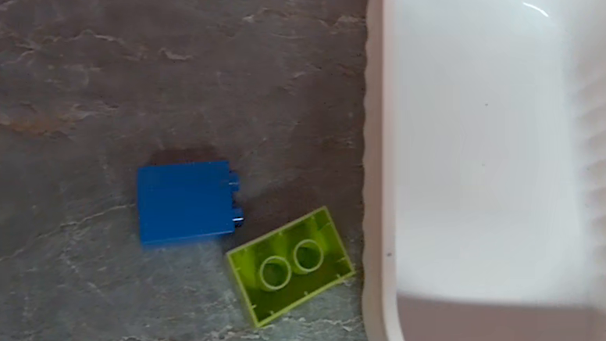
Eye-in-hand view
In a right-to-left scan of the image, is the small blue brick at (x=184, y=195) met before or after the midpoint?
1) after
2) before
1) after

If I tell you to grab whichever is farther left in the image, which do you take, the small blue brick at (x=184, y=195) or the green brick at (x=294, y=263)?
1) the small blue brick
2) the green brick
1) the small blue brick

